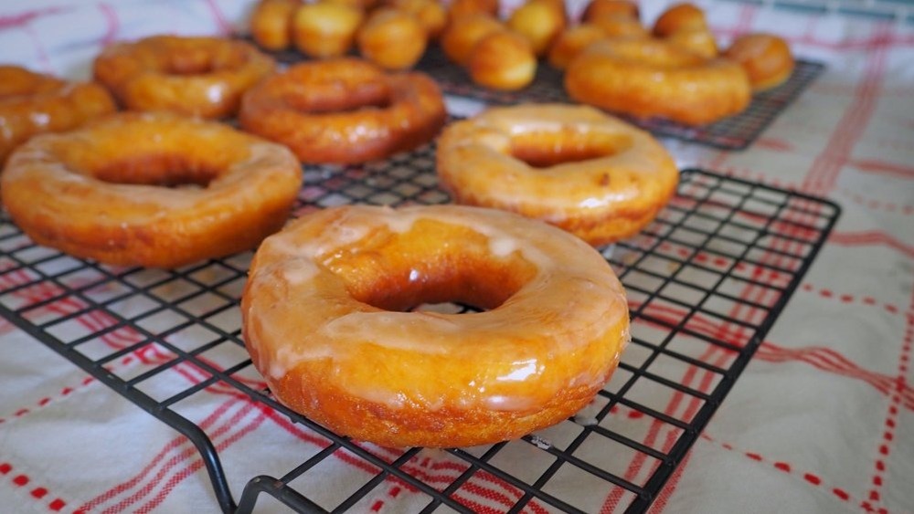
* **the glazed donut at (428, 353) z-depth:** 251 millimeters
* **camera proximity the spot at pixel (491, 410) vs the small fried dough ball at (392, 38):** the spot at pixel (491, 410)
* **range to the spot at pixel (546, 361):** 252 millimeters
